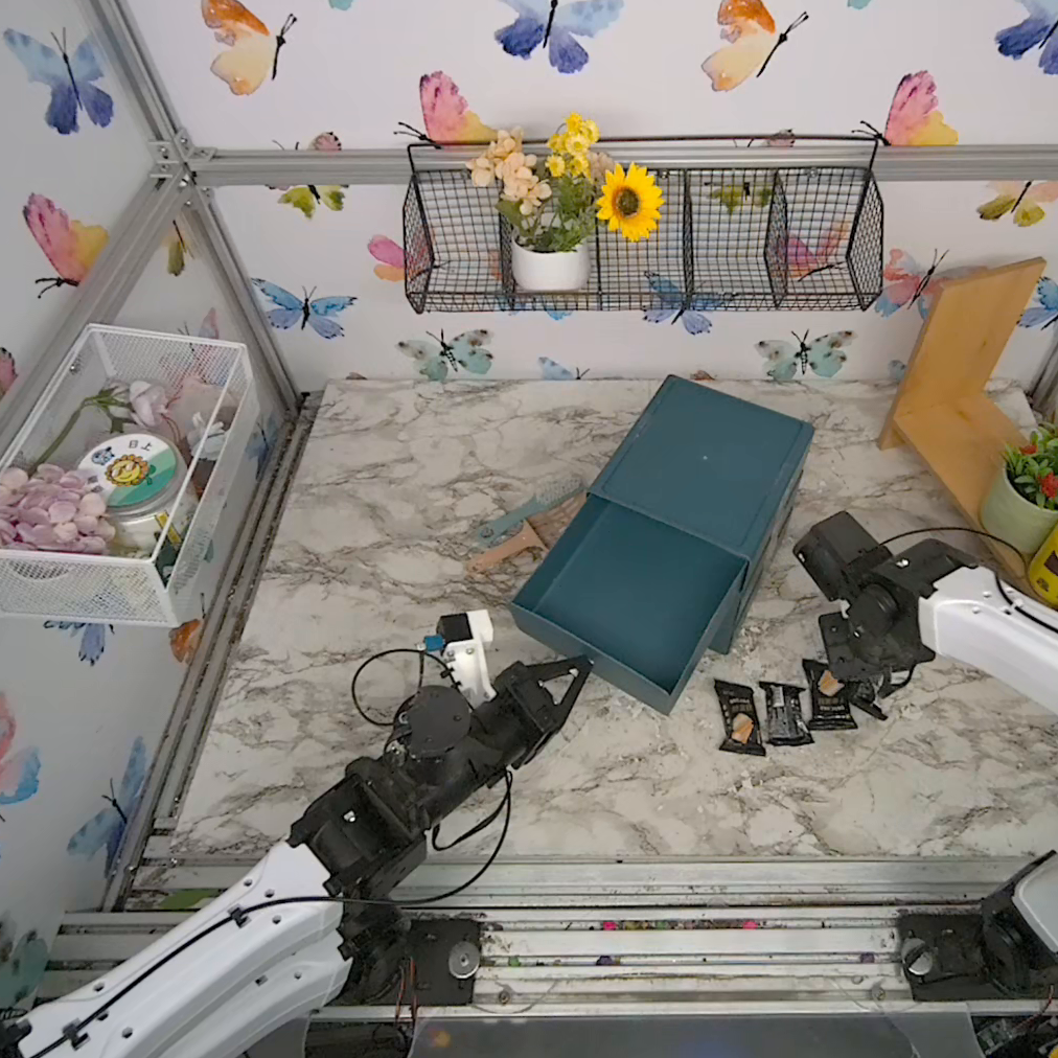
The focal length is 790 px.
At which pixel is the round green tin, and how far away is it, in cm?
(140, 473), 66.6 cm
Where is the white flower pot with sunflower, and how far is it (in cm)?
(566, 187), 87.5 cm
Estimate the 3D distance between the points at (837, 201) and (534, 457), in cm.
53.5
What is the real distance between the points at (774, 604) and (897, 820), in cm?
27.8
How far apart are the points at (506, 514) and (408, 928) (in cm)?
52.5
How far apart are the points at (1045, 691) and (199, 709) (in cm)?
91.0
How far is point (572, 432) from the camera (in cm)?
118.4
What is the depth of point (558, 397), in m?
1.23
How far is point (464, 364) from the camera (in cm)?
123.8
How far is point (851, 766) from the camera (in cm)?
87.4
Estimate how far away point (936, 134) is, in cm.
94.9
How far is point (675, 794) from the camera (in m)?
0.86
